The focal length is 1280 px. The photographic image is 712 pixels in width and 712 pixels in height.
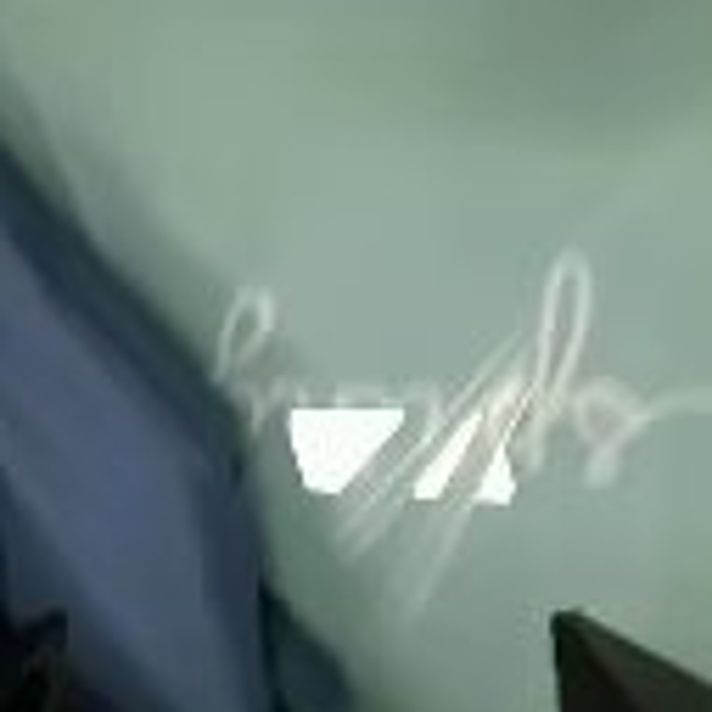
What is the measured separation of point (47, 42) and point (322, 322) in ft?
0.249

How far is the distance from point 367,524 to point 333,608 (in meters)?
0.033

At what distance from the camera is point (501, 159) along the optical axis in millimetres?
214

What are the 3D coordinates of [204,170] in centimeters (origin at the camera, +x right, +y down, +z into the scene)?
(-2.9, -3.5, 24.6)

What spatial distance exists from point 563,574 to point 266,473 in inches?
2.75

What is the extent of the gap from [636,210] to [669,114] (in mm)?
17

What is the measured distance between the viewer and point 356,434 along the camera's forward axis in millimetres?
265

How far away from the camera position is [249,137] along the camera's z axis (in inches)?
9.33

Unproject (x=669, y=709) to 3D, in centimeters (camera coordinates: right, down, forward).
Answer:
(3.8, 4.3, 15.8)

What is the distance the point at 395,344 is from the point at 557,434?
3.5 cm

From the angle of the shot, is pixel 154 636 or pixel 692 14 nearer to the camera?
pixel 692 14

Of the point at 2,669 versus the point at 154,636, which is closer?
the point at 2,669

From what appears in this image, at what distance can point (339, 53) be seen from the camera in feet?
0.715

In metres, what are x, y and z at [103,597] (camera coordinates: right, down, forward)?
(-0.064, 0.061, 0.320)

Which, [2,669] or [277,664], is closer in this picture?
[2,669]

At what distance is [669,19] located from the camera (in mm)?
188

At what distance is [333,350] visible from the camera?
25.6cm

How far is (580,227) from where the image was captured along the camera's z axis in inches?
8.42

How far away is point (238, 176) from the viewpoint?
0.797 feet

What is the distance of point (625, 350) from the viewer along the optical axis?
223mm

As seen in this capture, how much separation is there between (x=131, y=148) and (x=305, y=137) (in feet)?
0.135
